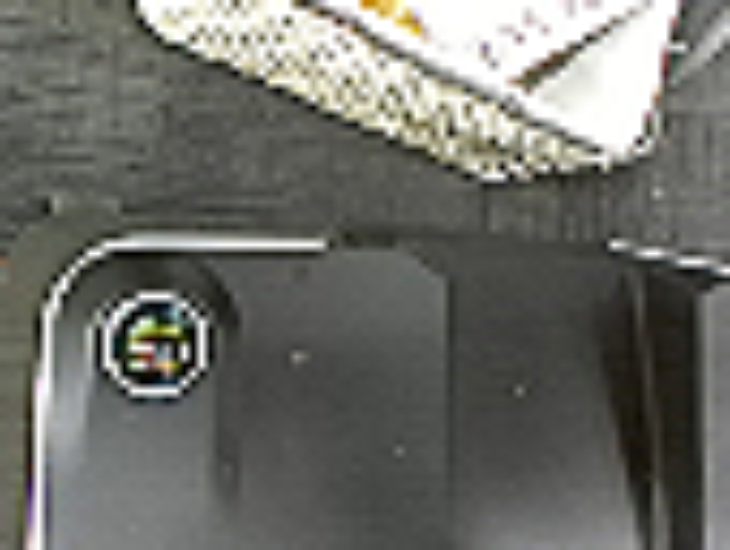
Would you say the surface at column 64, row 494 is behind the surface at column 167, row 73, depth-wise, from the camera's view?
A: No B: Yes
A
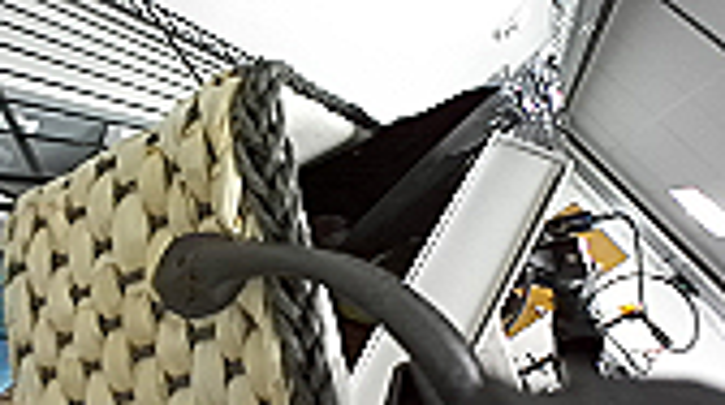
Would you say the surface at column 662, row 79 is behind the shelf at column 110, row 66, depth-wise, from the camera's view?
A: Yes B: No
A
